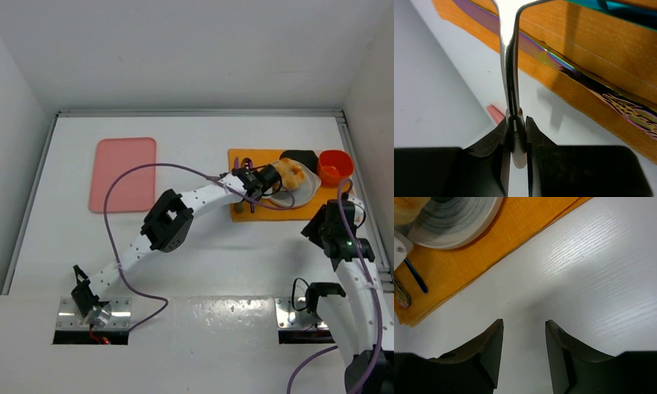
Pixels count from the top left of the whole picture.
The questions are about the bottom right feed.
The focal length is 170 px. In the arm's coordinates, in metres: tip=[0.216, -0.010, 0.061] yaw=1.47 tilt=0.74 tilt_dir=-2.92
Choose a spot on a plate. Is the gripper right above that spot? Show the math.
Plate: pixel (459, 217)
Spot straight below the gripper: (541, 304)
Gap right in the picture ≈ -0.108 m
Gap up in the picture ≈ 0.115 m
Picture right, in the arm's axes = (cos(yaw), sin(yaw)) = (cos(1.47), sin(1.47)) = (0.101, 0.995)
Picture up, in the arm's axes = (-sin(yaw), cos(yaw)) = (-0.995, 0.101)
Move = gap right × picture right + gap up × picture up = -0.108 × (0.101, 0.995) + 0.115 × (-0.995, 0.101) = (-0.125, -0.096) m
Target = tip + move = (0.216, -0.010) + (-0.125, -0.096) = (0.091, -0.106) m
Distance to move = √((-0.125)² + (-0.096)²) = 0.158 m
Lined up (within 0.02 m)? 0.158 ≥ 0.02, so no
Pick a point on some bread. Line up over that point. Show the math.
Bread: pixel (400, 206)
Spot straight below the gripper: (541, 304)
Gap right in the picture ≈ -0.125 m
Gap up in the picture ≈ 0.107 m
Picture right, in the arm's axes = (cos(yaw), sin(yaw)) = (cos(1.47), sin(1.47)) = (0.101, 0.995)
Picture up, in the arm's axes = (-sin(yaw), cos(yaw)) = (-0.995, 0.101)
Move = gap right × picture right + gap up × picture up = -0.125 × (0.101, 0.995) + 0.107 × (-0.995, 0.101) = (-0.119, -0.114) m
Target = tip + move = (0.216, -0.010) + (-0.119, -0.114) = (0.097, -0.124) m
Distance to move = √((-0.119)² + (-0.114)²) = 0.165 m
Lined up before the move (within 0.02 m)? 0.165 ≥ 0.02, so no
